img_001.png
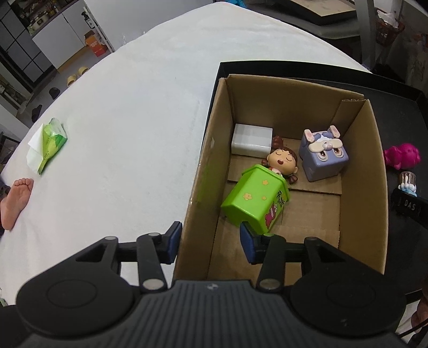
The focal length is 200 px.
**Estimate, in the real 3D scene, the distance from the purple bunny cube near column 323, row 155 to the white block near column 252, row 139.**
0.085 meters

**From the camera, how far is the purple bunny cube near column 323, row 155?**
0.181 meters

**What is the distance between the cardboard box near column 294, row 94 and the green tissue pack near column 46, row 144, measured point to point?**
0.509 meters

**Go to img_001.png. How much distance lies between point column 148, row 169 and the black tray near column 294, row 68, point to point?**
0.279 meters

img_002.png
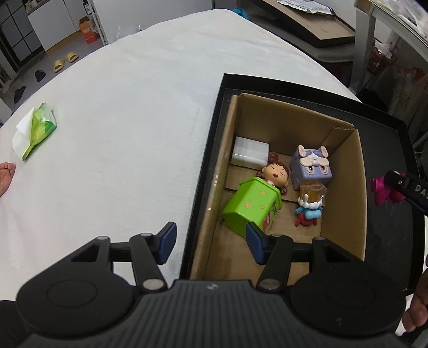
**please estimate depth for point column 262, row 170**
0.246 meters

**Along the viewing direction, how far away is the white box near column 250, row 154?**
0.249 meters

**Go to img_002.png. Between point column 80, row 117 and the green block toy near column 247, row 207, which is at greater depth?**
point column 80, row 117

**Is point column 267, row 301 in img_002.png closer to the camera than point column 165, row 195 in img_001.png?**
yes

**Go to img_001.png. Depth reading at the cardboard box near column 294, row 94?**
0.173 meters

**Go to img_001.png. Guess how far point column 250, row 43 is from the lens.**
0.353 meters

